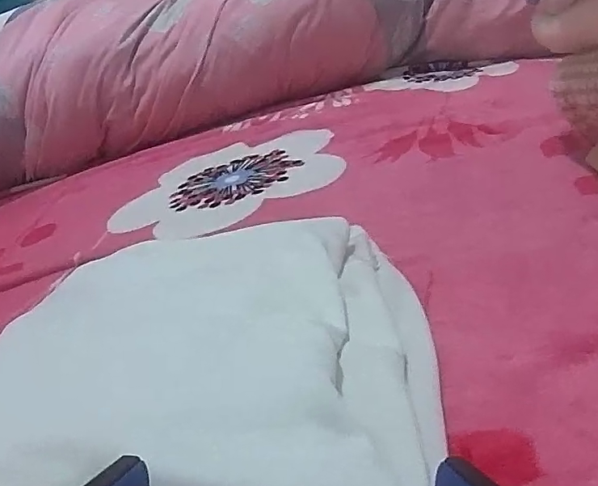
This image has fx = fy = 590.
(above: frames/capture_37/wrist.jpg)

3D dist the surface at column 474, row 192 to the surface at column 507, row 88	33.7 cm.
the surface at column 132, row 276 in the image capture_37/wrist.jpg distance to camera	38.7 cm.
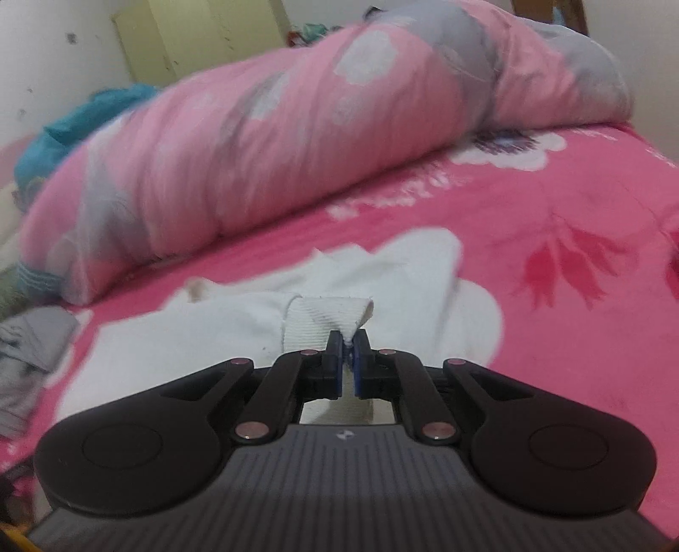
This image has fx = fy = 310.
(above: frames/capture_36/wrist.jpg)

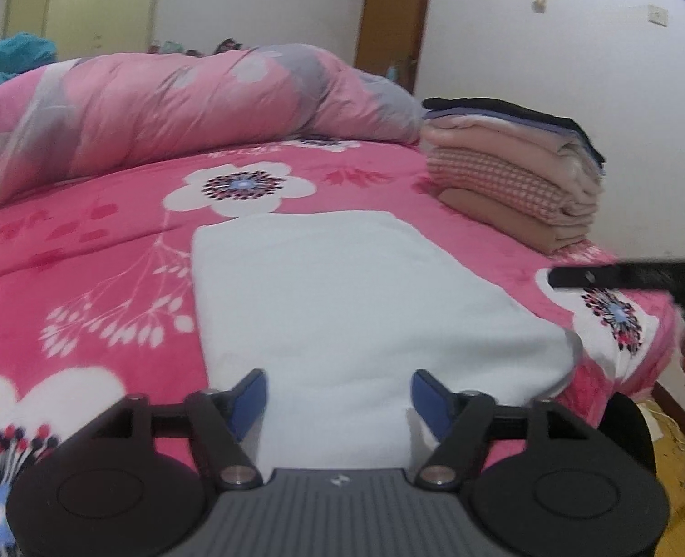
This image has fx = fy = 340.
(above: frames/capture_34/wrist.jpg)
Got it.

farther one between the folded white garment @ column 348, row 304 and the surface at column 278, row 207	The surface at column 278, row 207.
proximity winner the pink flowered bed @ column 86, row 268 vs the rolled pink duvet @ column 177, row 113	The pink flowered bed.
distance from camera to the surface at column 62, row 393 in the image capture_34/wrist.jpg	16.1 cm.
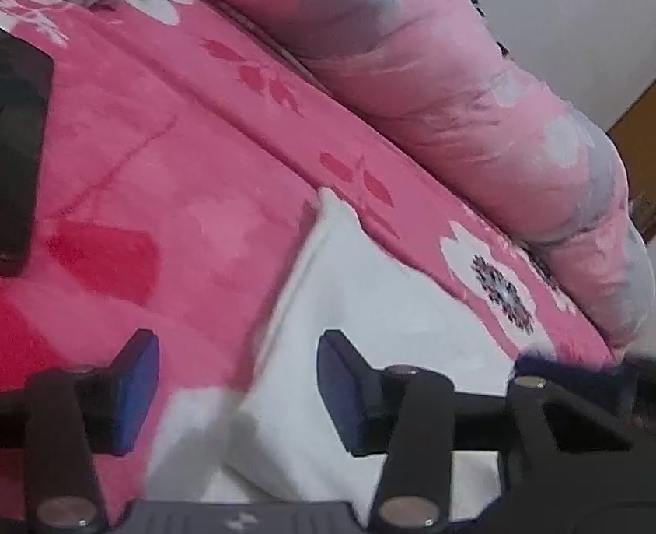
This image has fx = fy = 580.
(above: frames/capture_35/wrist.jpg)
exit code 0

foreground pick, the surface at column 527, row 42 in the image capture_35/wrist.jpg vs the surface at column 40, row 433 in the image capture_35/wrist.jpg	The surface at column 40, row 433 in the image capture_35/wrist.jpg.
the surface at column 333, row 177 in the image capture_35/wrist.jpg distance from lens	55.2 cm.
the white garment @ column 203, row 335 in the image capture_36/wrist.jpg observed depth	26.0 cm.
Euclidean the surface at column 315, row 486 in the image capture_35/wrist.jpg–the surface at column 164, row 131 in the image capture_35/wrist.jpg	22.2 cm.
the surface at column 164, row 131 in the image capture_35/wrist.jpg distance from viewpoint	31.7 cm.
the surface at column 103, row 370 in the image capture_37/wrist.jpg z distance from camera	27.9 cm.
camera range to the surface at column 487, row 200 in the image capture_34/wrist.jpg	52.1 cm.
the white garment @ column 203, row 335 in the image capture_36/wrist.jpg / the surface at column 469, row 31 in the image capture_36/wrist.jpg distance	55.8 cm.
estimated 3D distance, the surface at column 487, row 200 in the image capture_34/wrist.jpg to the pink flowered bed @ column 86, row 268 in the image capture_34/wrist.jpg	58.2 cm.
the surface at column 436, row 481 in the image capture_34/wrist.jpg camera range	5.6 cm.
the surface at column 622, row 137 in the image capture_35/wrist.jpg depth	267.3 cm.
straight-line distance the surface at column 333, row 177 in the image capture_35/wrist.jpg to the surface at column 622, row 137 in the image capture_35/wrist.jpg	267.7 cm.
